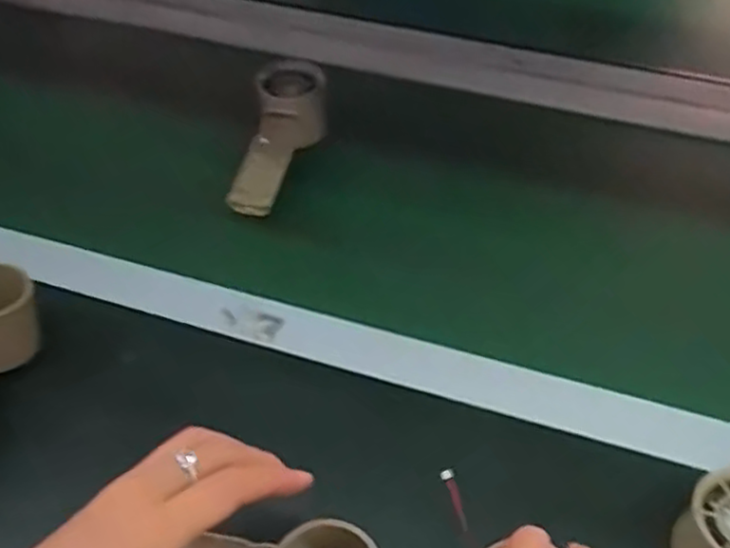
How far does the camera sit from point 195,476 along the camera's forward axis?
317 millimetres

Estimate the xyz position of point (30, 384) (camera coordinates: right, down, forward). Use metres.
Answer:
(-0.224, 0.074, 0.493)

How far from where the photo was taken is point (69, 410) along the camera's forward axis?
1.620ft

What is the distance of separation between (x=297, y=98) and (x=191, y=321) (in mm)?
218

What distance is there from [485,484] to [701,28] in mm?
1030

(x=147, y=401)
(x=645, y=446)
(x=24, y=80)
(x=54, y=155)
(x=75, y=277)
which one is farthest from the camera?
(x=54, y=155)

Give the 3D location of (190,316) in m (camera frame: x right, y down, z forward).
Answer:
(-0.127, 0.032, 0.537)

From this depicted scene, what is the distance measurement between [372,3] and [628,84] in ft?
1.381

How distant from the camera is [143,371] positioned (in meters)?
0.513

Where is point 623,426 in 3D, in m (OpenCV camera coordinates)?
(0.168, 0.099, 0.468)

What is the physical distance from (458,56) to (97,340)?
1.470 feet

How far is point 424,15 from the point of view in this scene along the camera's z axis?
1056 mm

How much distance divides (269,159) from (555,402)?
0.304m

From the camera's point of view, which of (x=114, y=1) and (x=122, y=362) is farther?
(x=114, y=1)

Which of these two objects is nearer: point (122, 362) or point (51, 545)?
point (51, 545)

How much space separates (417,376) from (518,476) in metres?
0.093

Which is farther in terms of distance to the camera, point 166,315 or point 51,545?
point 166,315

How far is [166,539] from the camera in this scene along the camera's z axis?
0.968 ft

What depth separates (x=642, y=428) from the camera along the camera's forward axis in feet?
1.536

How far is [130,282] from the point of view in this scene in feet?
1.850

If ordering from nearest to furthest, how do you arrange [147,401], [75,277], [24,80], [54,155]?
1. [147,401]
2. [75,277]
3. [24,80]
4. [54,155]

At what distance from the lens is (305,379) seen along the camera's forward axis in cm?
50.1

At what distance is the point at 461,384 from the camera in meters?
0.491
